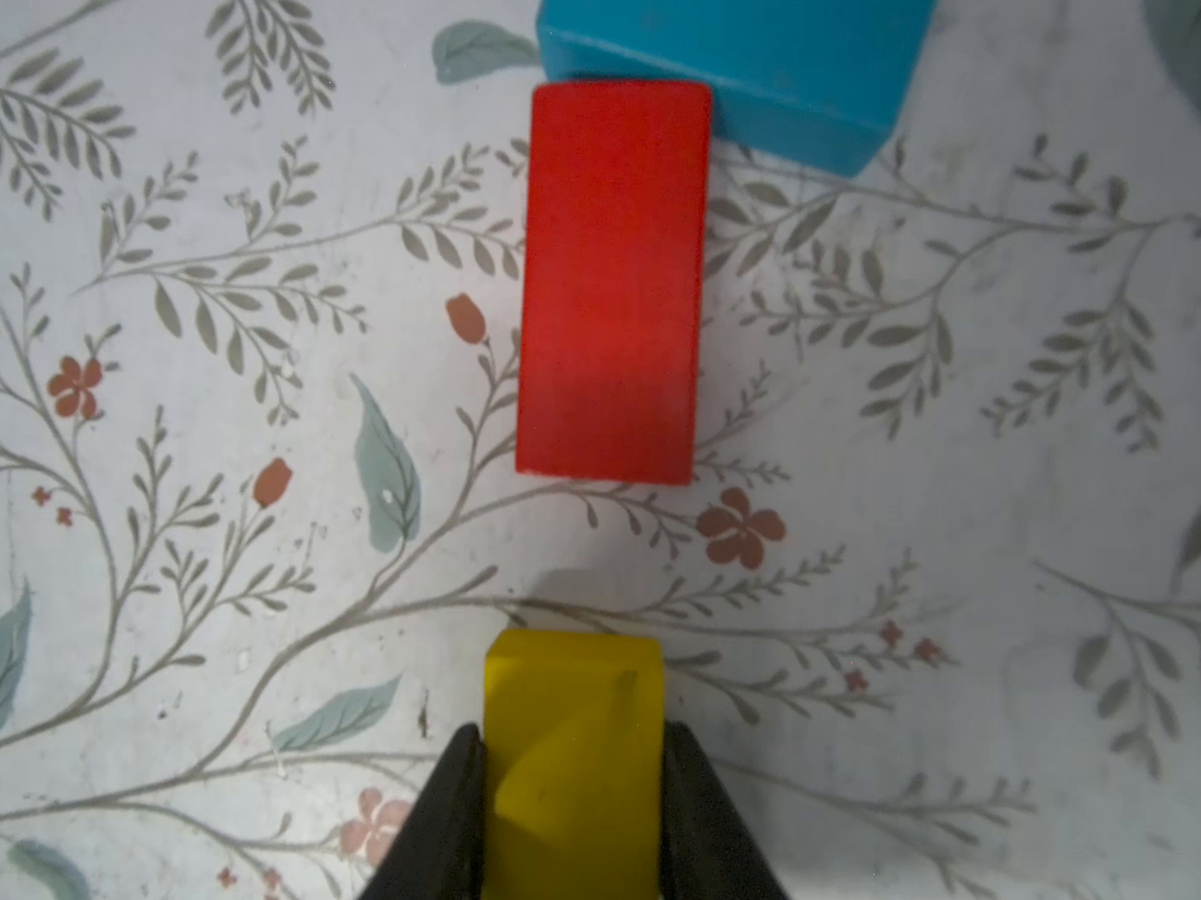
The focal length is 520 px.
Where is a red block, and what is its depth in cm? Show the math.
Pixel: (613, 281)
Edge pixels: (524, 275), (702, 284)
Size in the image = sqrt((702 - 524)^2 + (284 - 275)^2) = 178 px
Actual size ≈ 2.9 cm
Depth = focal length * actual size / size in the image = 520 * 2.9 / 178 = 8.5 cm
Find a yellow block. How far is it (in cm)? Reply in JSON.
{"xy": [574, 684], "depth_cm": 8.2}
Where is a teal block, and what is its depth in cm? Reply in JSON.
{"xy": [741, 48], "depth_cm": 8.2}
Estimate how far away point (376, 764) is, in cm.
10.5
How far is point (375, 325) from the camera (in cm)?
10.4
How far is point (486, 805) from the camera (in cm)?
8.2
